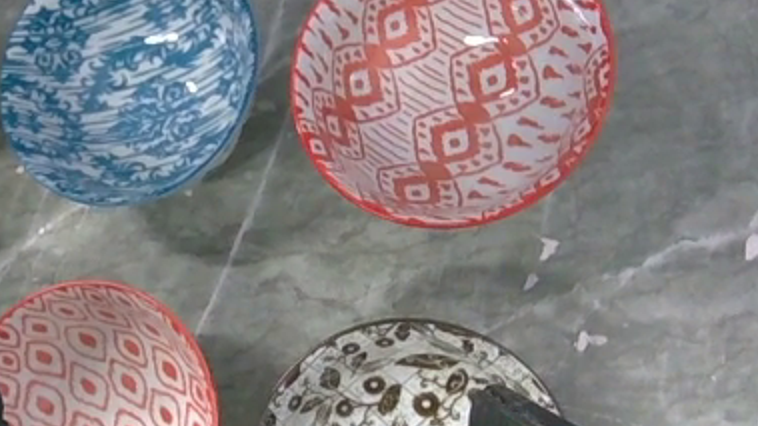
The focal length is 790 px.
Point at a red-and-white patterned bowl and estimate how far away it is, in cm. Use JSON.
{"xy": [453, 79], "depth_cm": 33.8}
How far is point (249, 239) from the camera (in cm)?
36.4
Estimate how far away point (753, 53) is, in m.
0.317
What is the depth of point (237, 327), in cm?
36.0
